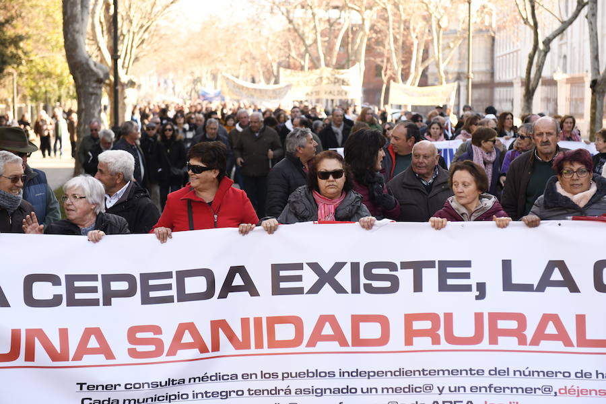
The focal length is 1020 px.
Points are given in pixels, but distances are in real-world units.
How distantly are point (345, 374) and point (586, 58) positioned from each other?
42695 mm

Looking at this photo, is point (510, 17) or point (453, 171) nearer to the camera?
point (453, 171)

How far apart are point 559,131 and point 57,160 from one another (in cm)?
2749

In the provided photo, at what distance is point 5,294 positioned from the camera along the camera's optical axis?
544 cm

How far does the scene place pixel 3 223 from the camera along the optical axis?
6344 mm

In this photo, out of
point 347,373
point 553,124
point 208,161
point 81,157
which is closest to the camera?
point 347,373

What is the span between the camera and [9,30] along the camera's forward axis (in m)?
38.4

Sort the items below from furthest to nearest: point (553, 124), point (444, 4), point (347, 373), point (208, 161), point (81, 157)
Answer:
point (444, 4) > point (81, 157) > point (553, 124) > point (208, 161) > point (347, 373)

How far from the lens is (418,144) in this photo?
23.7ft

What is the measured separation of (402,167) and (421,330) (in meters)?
3.60

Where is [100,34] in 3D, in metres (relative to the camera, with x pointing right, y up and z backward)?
(-5.55, 4.59, -28.03)

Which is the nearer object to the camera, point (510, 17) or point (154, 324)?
point (154, 324)

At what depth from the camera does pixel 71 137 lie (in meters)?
32.7

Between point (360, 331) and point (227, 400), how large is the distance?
0.78 m

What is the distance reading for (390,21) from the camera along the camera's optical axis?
155 ft

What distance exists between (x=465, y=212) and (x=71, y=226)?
2.35m

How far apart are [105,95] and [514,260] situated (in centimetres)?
6369

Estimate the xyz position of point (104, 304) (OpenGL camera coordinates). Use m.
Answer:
(-1.06, -0.55, -5.45)

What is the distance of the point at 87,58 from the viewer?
21.6 metres

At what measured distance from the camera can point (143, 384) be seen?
5270mm

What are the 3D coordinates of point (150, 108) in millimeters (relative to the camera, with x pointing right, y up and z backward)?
(-8353, 5108, -55938)

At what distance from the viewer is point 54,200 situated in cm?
746
